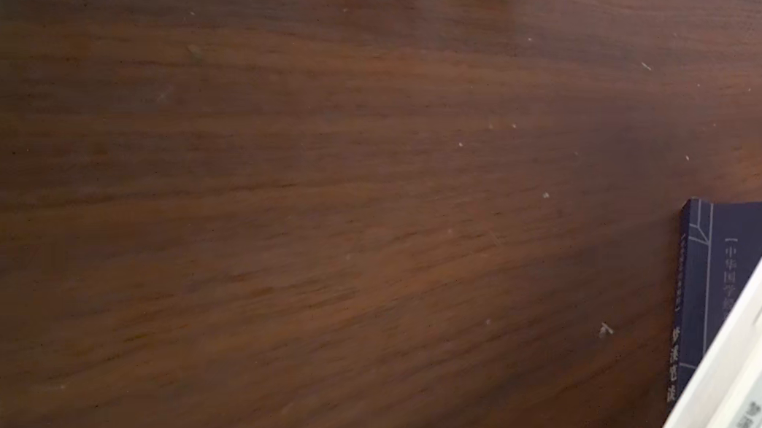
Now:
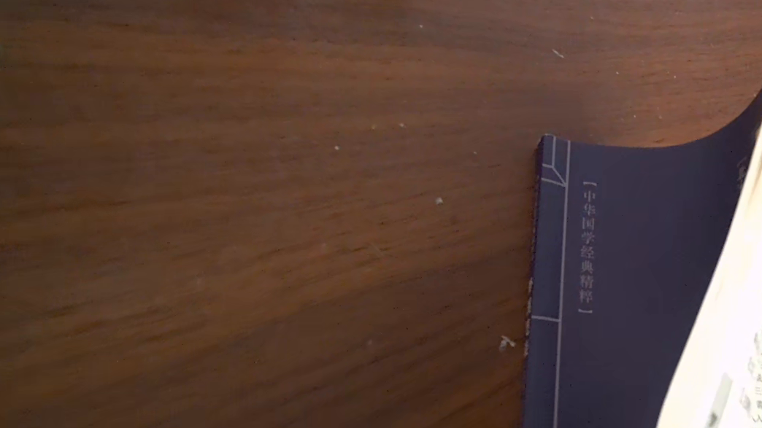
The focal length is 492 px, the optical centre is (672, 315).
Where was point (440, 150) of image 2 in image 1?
[546, 149]
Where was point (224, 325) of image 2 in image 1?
[368, 297]
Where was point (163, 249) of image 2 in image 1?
[320, 227]
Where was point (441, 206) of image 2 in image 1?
[548, 200]
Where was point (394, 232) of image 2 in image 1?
[508, 222]
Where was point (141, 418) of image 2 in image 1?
[300, 377]
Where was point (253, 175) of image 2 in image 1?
[392, 165]
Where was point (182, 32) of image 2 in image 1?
[338, 40]
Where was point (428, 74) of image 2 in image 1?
[535, 81]
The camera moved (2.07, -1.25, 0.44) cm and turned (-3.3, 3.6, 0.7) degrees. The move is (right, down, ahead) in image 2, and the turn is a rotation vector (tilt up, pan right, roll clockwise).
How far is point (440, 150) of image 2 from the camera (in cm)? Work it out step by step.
Same point in image 1: (546, 149)
Lens distortion: small, but non-square pixels can throw off triangulation
Estimated depth ≈ 16.1 cm
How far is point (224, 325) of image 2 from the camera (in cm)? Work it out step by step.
Same point in image 1: (368, 297)
Lens distortion: small
With the camera's turn undone = (368, 297) rotated by (3.3, -3.6, -0.7) degrees = (322, 271)
Shift in x = 322 − 224 = 98 px
Pixels from centre = 322 − 672 = -350 px
Depth = (focal length × move right − pixels from centre × move ahead) ÷ shift = (492 × 2.07 − (-350) × 0.44) ÷ 98 = (1018.44 − (-154)) ÷ 98 = 1172.44 ÷ 98 = 12.0 cm
